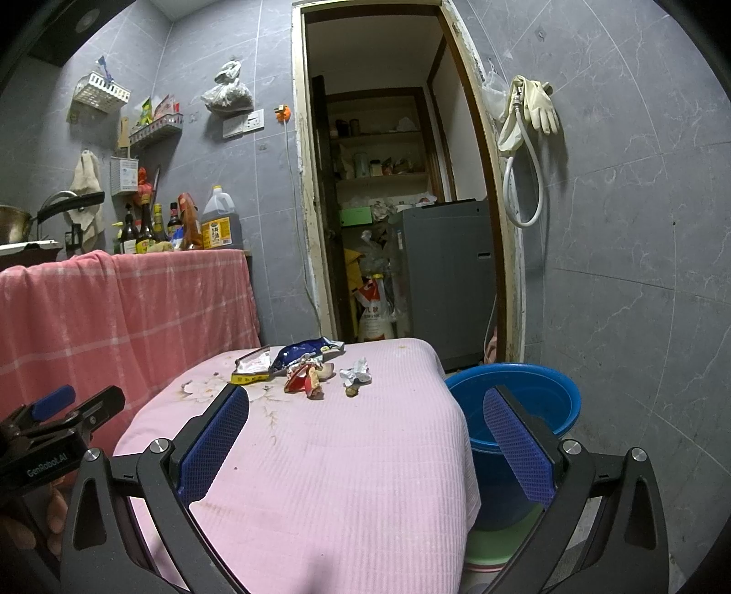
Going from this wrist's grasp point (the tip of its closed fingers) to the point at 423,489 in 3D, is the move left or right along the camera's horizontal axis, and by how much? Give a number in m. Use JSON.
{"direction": "right", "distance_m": 0.048}

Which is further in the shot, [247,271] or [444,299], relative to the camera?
[444,299]

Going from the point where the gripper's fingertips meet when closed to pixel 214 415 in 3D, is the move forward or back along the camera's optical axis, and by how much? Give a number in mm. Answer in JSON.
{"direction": "back", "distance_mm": 47}

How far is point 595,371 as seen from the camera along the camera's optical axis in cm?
62.5

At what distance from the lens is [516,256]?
3.014ft

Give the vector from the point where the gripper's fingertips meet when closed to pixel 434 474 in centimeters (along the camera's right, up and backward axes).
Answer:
(6.1, -11.0, -7.8)

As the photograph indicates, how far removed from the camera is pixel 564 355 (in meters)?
0.80

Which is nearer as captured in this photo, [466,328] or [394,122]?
[466,328]

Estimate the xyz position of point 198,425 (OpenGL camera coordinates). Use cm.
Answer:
(-5.4, -4.0, -7.5)

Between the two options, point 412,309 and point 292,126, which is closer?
point 292,126

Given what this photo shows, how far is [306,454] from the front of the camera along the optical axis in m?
0.23

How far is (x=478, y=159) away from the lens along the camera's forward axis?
4.451 ft

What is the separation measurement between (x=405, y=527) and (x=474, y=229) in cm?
134.9

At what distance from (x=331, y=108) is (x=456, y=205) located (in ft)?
5.14

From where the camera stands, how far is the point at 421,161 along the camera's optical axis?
2.05 meters

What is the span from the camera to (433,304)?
1331 mm

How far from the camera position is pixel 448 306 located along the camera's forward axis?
133.3 centimetres

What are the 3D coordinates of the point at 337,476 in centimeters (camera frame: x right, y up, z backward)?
(-2.1, -14.4, -20.3)

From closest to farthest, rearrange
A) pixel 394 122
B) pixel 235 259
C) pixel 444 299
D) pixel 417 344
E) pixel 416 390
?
pixel 416 390
pixel 417 344
pixel 235 259
pixel 444 299
pixel 394 122

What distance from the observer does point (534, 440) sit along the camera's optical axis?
6.8 centimetres

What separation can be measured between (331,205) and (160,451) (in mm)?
1810

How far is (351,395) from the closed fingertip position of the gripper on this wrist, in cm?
21.7

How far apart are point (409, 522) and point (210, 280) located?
2.202ft

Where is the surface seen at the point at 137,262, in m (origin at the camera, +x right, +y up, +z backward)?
(-0.399, 0.074, -0.376)

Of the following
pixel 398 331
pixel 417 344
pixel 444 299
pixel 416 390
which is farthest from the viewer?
pixel 398 331

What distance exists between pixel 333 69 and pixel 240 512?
7.853 ft

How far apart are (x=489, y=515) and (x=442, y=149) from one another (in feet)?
7.29
